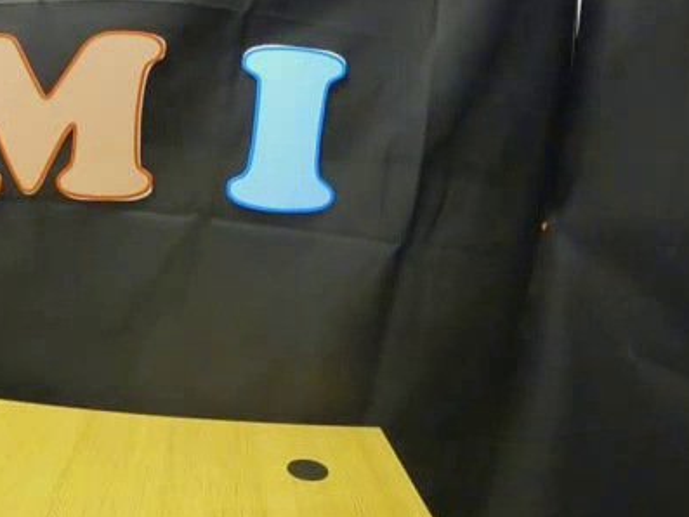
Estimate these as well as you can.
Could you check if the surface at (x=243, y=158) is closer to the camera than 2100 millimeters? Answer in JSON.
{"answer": true}
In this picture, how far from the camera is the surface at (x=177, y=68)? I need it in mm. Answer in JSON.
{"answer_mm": 811}
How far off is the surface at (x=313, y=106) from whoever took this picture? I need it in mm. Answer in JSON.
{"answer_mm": 864}
